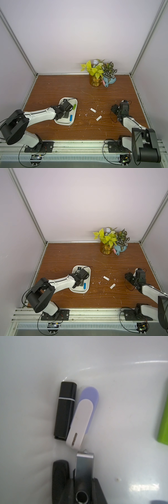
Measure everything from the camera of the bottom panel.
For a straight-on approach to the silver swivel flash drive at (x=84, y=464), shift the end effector 0.1 cm to the right and 1.8 cm up.
